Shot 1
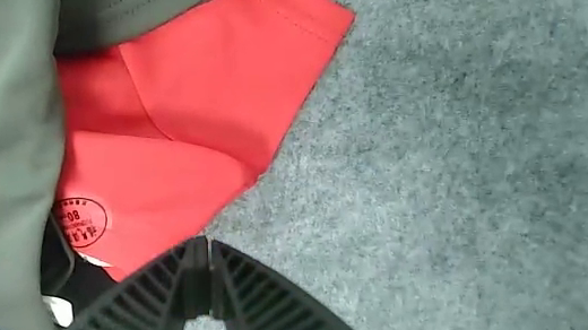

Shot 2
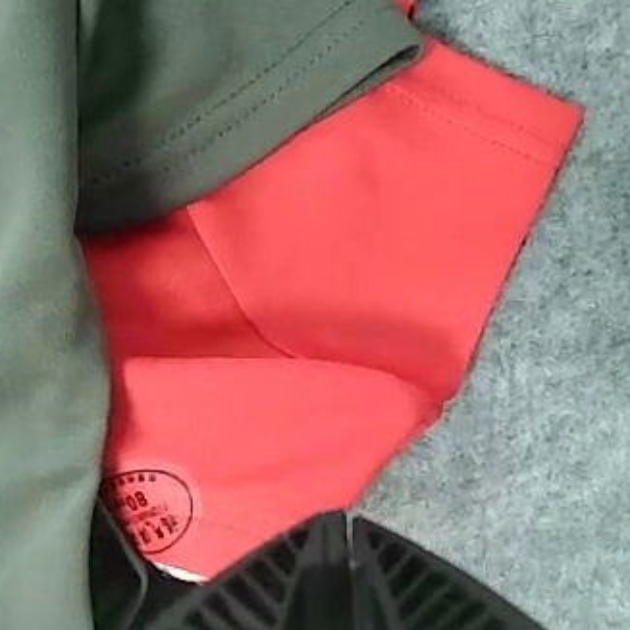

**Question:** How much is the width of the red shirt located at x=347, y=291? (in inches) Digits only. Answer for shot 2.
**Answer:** 3.2

